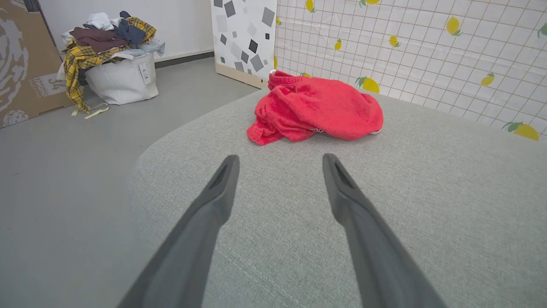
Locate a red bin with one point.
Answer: There isn't a red bin in this view.
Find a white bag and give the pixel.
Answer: (121, 81)
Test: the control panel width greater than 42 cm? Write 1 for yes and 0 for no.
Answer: I can't see the control panel here.
